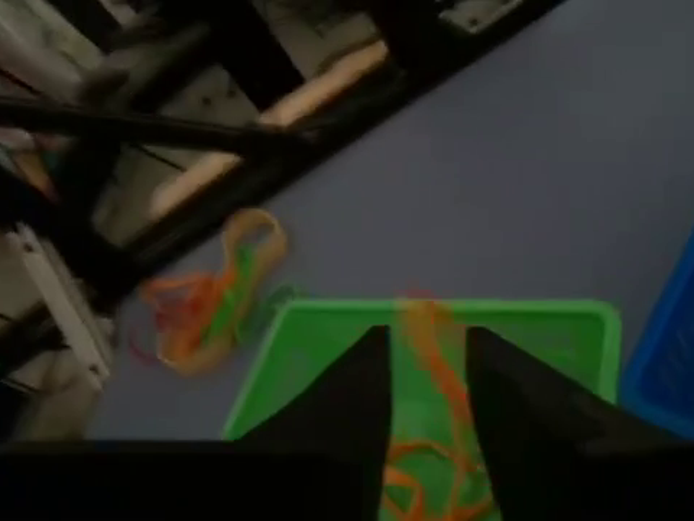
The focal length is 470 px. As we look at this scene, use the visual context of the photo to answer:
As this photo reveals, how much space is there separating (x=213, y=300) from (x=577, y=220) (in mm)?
257

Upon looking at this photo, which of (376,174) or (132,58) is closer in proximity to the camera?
(376,174)

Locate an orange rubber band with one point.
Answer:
(453, 388)

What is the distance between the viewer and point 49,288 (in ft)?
1.38

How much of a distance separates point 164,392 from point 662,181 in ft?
1.13

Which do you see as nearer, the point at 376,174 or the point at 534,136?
the point at 534,136

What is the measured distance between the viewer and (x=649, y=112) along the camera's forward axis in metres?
0.25

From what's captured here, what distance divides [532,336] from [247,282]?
0.791 ft

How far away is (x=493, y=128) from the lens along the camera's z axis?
31.9 cm

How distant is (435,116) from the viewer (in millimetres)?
368

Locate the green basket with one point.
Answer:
[557,336]

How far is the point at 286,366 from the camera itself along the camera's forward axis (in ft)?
0.75

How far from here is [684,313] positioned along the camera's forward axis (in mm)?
133

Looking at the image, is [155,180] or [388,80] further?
[155,180]

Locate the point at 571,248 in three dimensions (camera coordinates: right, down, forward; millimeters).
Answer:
(114, -6, 228)

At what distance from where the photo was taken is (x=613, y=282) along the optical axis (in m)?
0.20

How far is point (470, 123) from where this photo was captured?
0.34m

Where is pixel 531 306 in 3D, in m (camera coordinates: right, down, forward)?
(0.064, 0.016, 0.157)

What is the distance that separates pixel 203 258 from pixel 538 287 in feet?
1.01
